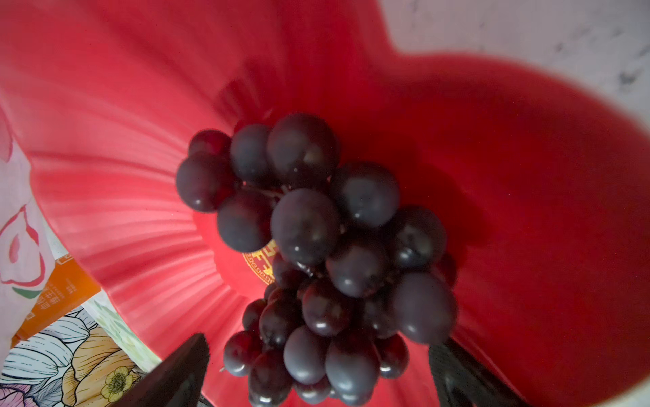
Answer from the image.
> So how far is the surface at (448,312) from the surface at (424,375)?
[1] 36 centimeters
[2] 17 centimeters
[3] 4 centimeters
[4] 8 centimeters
4
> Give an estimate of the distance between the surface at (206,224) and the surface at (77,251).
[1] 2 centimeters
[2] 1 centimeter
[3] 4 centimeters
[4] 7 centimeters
4
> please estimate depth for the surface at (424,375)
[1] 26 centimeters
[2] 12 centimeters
2
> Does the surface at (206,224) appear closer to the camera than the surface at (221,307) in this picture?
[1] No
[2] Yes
2
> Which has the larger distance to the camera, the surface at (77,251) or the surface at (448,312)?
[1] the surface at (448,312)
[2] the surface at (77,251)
2
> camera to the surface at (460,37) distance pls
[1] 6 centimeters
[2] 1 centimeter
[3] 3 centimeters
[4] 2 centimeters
1
